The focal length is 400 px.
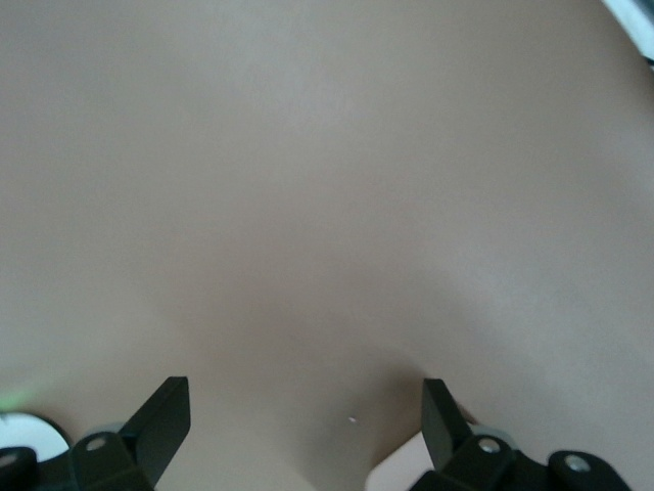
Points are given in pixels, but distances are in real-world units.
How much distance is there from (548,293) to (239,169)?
447mm

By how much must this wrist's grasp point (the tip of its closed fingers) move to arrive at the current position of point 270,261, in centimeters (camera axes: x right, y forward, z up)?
(-7.2, 37.9, 4.7)

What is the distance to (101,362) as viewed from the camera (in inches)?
23.10

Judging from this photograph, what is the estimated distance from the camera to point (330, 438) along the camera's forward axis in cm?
59.5

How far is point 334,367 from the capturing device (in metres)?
0.571

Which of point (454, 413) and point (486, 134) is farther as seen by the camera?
point (486, 134)

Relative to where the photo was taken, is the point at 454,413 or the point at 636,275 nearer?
the point at 454,413

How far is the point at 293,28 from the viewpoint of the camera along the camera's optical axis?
48.2cm

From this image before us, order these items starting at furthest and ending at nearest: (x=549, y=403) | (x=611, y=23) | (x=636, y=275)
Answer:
1. (x=549, y=403)
2. (x=636, y=275)
3. (x=611, y=23)

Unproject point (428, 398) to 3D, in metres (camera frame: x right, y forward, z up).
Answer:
(0.036, 0.143, -0.054)

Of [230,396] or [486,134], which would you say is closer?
[486,134]

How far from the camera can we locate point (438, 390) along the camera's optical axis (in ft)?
0.445

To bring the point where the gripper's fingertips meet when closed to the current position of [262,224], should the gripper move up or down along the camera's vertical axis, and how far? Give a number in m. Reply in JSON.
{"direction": "up", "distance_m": 0.096}

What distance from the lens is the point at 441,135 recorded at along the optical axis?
1.642 ft

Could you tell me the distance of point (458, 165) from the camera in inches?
19.95

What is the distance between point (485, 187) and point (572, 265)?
0.527ft

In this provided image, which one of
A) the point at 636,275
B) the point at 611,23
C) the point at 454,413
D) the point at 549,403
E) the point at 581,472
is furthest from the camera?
the point at 549,403

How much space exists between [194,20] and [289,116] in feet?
0.533

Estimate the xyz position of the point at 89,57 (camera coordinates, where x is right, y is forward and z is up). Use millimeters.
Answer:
(-306, 499, 244)

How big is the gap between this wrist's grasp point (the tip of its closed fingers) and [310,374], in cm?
42.8

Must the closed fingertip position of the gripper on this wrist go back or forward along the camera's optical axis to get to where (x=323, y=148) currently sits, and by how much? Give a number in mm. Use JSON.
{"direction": "forward", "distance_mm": 346}

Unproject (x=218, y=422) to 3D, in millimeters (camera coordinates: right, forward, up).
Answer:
(-170, 598, -263)

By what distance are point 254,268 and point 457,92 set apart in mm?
347

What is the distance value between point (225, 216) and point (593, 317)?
20.54 inches

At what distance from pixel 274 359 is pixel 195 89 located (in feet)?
1.249

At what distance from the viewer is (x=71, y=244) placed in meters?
0.551

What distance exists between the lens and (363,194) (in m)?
0.520
